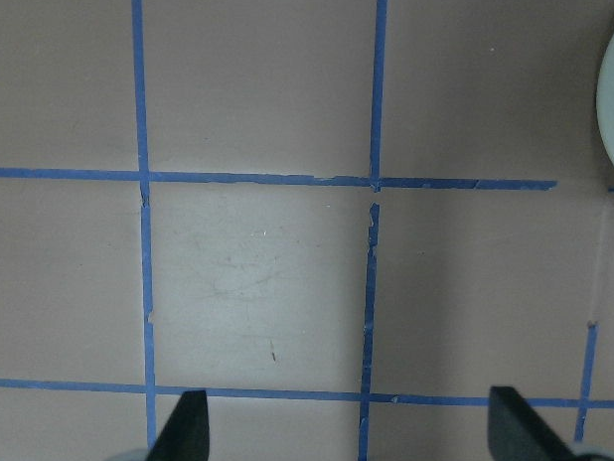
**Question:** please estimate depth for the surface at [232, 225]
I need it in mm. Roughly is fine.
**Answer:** 488 millimeters

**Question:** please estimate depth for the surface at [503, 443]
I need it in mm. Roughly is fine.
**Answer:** 134 millimeters

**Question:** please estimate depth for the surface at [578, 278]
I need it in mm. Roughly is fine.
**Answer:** 484 millimeters

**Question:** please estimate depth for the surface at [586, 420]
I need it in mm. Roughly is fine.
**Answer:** 510 millimeters

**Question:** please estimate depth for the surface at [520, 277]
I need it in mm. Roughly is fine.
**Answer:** 486 millimeters

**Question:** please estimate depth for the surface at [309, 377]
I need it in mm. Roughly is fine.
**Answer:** 513 millimeters

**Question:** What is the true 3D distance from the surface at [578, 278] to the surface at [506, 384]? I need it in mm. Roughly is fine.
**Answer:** 139 millimeters

